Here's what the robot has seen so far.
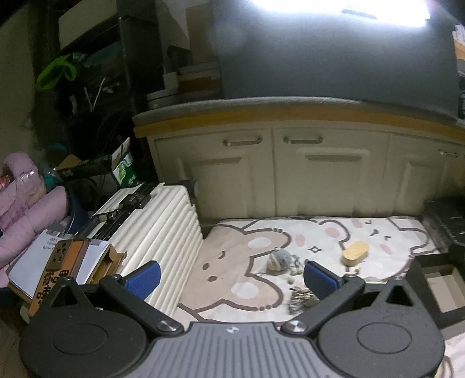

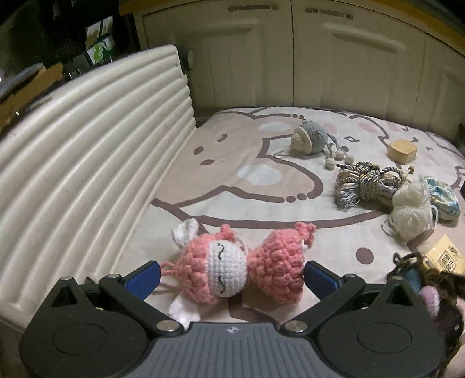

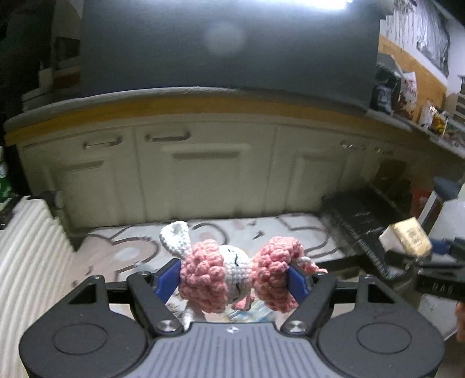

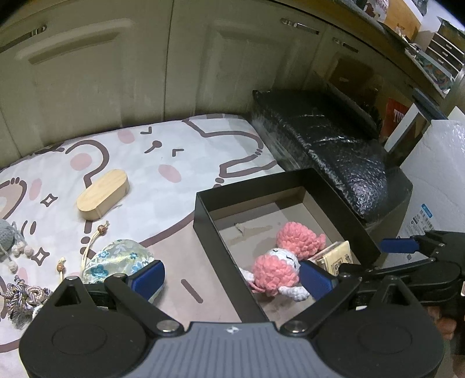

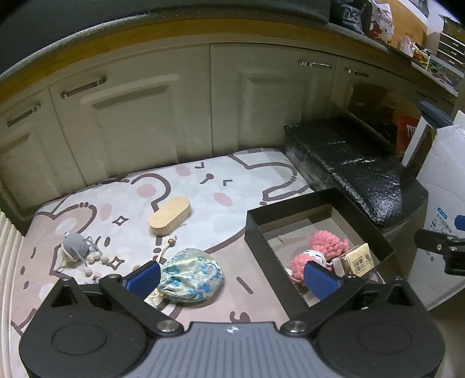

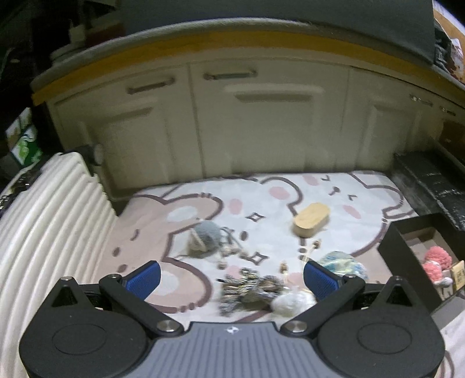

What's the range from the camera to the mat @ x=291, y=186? 48.7 cm
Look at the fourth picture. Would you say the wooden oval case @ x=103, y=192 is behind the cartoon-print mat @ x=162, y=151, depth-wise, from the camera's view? No
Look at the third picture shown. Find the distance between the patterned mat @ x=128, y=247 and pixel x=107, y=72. 42.1 cm
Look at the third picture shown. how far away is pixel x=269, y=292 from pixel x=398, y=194 88.0 cm
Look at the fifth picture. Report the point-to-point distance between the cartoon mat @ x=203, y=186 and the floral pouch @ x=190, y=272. 22.4 cm
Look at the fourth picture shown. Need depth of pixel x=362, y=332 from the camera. 5.0 cm
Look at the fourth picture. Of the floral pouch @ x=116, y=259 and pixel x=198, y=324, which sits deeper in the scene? The floral pouch @ x=116, y=259
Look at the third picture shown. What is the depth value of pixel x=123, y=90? 34.9 cm
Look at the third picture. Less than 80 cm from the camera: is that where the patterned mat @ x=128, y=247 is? Yes
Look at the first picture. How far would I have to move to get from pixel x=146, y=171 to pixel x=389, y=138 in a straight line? 75.4 cm
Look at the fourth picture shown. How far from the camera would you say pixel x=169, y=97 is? 37.9 cm
